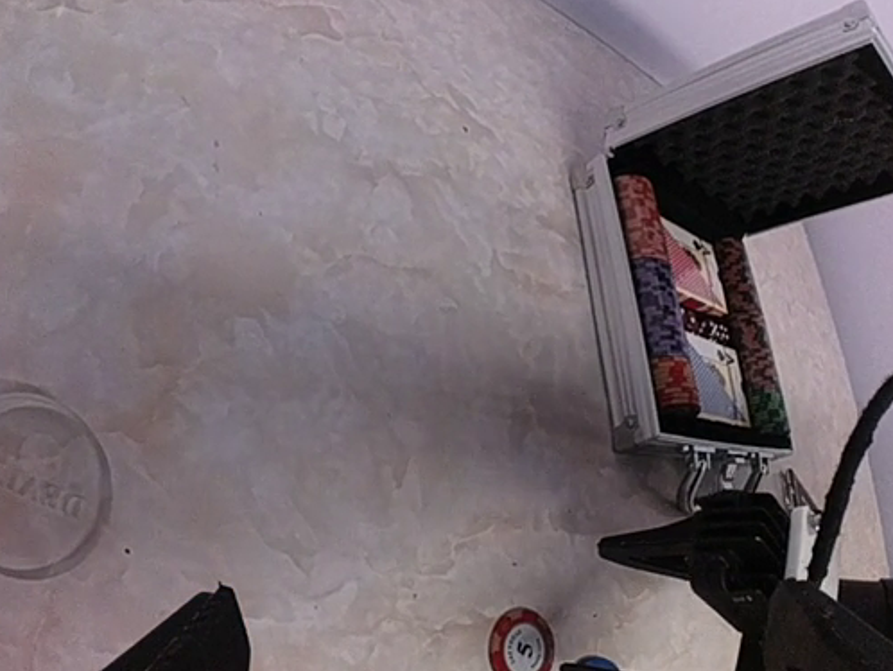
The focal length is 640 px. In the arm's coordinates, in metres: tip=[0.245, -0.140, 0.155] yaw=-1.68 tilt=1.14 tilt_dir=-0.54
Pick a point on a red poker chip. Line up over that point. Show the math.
Red poker chip: pixel (522, 648)
Going straight down, the gripper lands at: (220, 623)
Gap right in the picture: about 0.145 m
Gap up in the picture: about -0.003 m
Picture right, in the arm's axes = (cos(yaw), sin(yaw)) = (cos(-1.68), sin(-1.68)) = (-0.109, -0.994)
Picture up, in the arm's axes = (-sin(yaw), cos(yaw)) = (0.994, -0.109)
Move = gap right * picture right + gap up * picture up = 0.145 * (-0.109, -0.994) + (-0.003) * (0.994, -0.109) = (-0.019, -0.144) m
Target = tip + move = (0.245, -0.140) + (-0.019, -0.144) = (0.226, -0.284) m
Distance to move = sqrt((-0.019)^2 + (-0.144)^2) = 0.145 m
Lined up already (within 0.02 m)? 0.145 >= 0.02, so no
